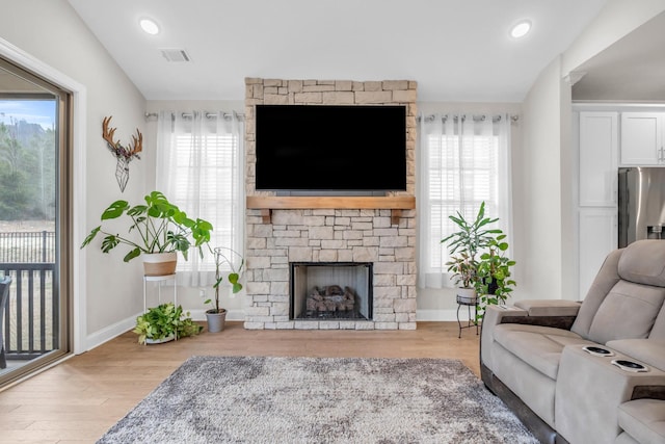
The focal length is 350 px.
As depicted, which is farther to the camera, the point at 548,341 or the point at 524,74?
the point at 524,74

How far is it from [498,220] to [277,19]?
10.1 ft

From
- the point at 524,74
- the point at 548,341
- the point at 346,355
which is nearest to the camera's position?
the point at 548,341

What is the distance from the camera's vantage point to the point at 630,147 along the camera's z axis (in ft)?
11.1

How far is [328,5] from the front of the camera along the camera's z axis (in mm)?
2918

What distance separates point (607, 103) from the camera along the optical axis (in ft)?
11.3

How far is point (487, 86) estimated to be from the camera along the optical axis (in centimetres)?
381

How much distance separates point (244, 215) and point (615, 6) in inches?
150

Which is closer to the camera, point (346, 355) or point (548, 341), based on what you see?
point (548, 341)

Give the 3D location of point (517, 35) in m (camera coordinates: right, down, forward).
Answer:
(1.67, -1.67, 3.14)

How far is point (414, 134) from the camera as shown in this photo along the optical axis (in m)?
3.66

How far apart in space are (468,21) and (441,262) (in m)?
2.40

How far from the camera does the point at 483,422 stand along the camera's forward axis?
1.91 meters

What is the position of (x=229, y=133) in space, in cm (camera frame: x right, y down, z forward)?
(-117, -100, 396)

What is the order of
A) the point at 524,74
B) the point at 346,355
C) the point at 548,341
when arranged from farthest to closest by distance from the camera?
the point at 524,74, the point at 346,355, the point at 548,341

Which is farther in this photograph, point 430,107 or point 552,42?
point 430,107

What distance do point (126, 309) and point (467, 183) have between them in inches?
156

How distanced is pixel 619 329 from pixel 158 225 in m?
4.10

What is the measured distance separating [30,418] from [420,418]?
87.7 inches

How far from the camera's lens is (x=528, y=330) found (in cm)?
213

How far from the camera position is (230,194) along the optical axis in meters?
3.95

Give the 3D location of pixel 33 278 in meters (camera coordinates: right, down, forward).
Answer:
(-2.31, 0.43, 2.71)

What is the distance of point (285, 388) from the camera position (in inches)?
90.7
